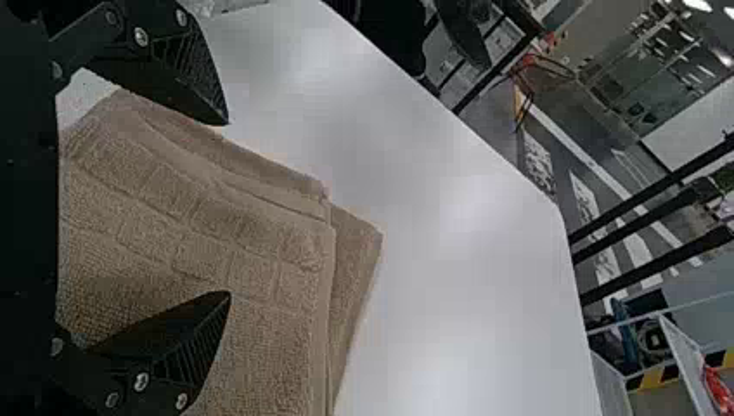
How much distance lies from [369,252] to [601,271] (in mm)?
3292

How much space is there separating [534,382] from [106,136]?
0.411 m

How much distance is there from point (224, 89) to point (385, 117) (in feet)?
0.731

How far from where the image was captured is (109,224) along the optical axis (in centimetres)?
21.1

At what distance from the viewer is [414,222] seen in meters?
0.405

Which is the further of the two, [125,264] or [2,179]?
[125,264]

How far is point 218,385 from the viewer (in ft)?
0.656

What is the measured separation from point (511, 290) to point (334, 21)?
0.485 m

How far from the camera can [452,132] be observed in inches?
24.42

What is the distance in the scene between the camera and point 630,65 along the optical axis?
20.174 feet

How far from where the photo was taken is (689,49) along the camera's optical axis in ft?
19.168

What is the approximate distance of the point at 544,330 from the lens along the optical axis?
431 millimetres

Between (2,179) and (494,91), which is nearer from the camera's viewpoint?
(2,179)

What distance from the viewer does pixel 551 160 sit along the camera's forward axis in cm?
404.1

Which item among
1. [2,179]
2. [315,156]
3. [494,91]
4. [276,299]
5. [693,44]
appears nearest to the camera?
[2,179]

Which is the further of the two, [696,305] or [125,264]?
[696,305]

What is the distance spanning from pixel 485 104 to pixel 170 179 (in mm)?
3926

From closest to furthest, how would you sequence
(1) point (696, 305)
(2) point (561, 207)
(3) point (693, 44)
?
(1) point (696, 305), (2) point (561, 207), (3) point (693, 44)

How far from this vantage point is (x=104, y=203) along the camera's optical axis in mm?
214

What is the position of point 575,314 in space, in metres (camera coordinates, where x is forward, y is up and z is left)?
(0.495, -0.143, -0.269)

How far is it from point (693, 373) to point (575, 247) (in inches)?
58.75

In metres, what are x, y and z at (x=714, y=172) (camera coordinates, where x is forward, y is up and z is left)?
(7.833, 0.713, -7.176)

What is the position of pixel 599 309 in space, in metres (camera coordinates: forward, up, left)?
(2.503, -0.691, -1.524)
